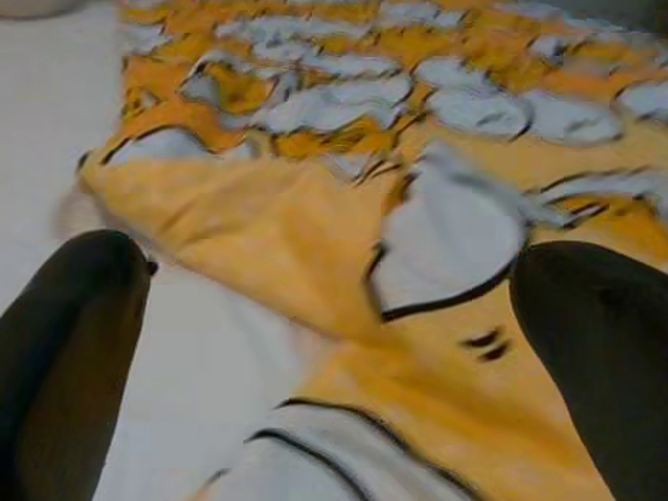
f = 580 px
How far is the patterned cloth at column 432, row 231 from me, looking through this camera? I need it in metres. Roughly 0.326 m.
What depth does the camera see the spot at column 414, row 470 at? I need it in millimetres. Depth: 259 mm.
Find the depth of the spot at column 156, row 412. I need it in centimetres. Around 29.1 cm.
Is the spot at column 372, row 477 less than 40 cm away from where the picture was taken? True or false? True
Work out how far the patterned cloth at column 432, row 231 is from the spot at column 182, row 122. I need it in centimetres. It's about 29.2 cm.
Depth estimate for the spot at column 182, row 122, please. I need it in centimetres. That's 51.8 cm.
